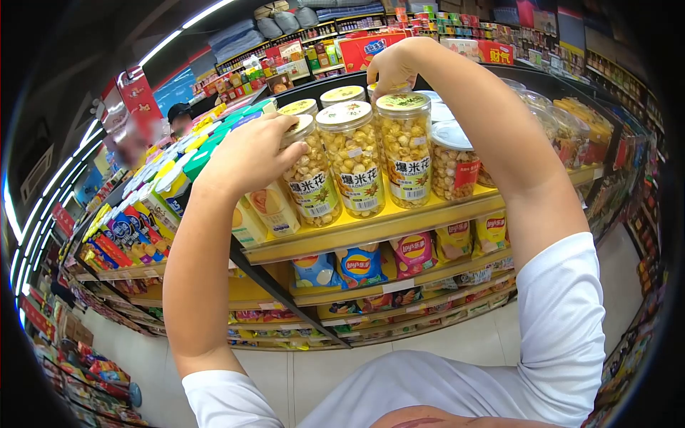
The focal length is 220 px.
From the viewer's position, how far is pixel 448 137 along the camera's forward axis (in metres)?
0.335

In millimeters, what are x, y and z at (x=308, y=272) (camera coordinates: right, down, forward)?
(-94, 162, 605)

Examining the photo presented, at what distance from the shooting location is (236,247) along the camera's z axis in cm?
43.0

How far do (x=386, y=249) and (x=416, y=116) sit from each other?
448 millimetres

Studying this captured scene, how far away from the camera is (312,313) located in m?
0.873

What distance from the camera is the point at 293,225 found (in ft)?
1.389

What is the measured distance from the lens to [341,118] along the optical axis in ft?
0.940

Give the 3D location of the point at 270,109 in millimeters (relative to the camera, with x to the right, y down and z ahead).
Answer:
(-151, -228, 416)

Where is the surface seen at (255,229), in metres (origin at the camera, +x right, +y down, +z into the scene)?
(-0.171, 0.027, 0.417)

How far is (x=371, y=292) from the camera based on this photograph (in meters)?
0.621

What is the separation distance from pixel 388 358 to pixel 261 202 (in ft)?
1.391

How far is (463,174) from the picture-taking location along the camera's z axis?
0.339 meters

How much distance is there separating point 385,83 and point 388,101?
0.036 m

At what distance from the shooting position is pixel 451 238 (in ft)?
1.830

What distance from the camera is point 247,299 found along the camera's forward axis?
0.750 m
